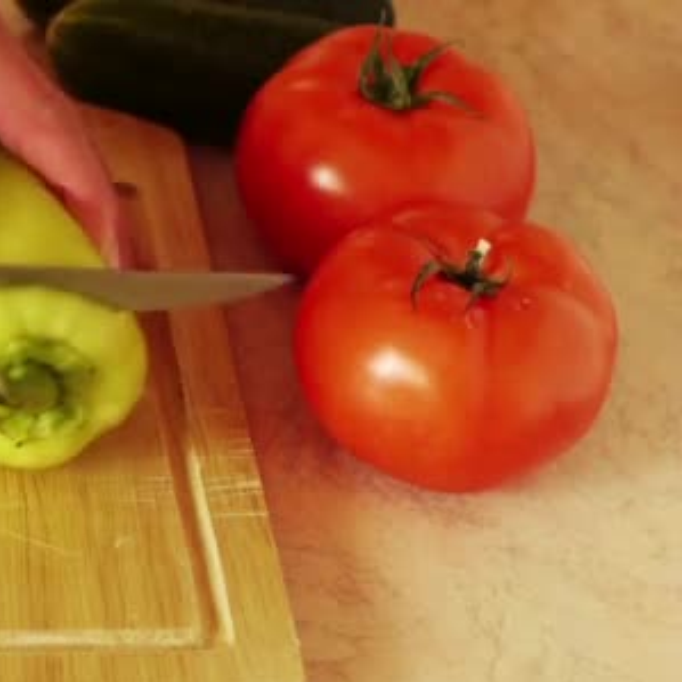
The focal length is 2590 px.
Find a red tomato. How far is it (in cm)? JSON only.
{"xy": [455, 347], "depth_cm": 63.4}
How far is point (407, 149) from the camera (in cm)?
68.9
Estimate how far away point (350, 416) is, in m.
0.656
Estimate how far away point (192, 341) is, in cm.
69.6
